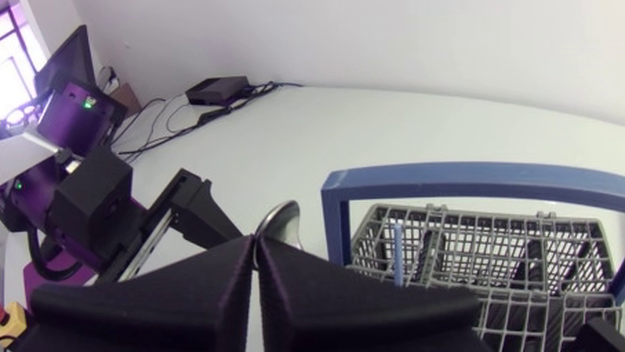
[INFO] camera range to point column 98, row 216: 13.9 cm
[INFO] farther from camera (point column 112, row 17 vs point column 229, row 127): point column 112, row 17
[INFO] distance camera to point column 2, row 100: 233.2 cm
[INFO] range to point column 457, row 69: 59.8 cm
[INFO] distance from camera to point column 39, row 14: 139.8 cm
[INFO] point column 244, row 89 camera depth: 96.6 cm
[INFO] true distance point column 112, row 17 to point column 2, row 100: 279.9 cm
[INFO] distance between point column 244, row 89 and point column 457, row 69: 65.0 cm
